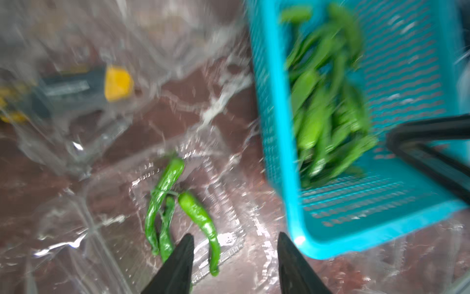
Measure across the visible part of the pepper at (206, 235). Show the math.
Real size: about 9.1 cm
Opposite edges: (186, 191), (218, 262)
Size in the image = sqrt((218 - 186)^2 + (262 - 191)^2) = 78 px
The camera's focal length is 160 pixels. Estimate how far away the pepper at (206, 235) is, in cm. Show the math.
Distance from the camera = focal length * real size / size in the image = 160 * 9.1 / 78 = 18.7 cm
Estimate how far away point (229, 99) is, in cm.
22.4
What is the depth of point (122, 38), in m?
0.192
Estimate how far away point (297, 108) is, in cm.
22.1
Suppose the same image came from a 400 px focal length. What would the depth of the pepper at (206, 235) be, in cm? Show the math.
Distance from the camera = focal length * real size / size in the image = 400 * 9.1 / 78 = 46.7 cm
